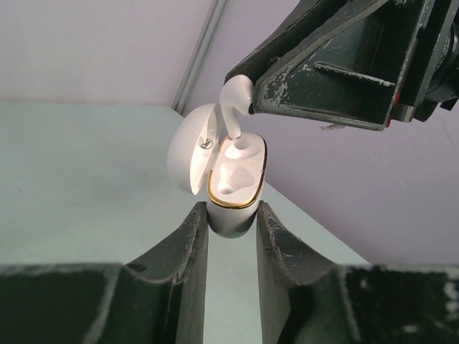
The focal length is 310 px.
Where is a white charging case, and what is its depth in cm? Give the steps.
Position in the image: (207, 159)
Edges: (174, 136), (258, 200)
Apparent size = √((258 - 174)² + (200 - 136)²) = 106 px
Actual size ≈ 4.2 cm
Distance = focal length · actual size / apparent size = 310 · 4.2 / 106 = 12.3 cm
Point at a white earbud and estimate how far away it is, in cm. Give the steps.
Position in the image: (239, 89)
Edges: (231, 138), (238, 75)
Apparent size = √((238 - 231)² + (138 - 75)²) = 63 px
Actual size ≈ 2.8 cm
Distance = focal length · actual size / apparent size = 310 · 2.8 / 63 = 13.8 cm
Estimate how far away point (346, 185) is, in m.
0.688
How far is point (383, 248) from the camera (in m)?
0.667
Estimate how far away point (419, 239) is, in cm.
62.8
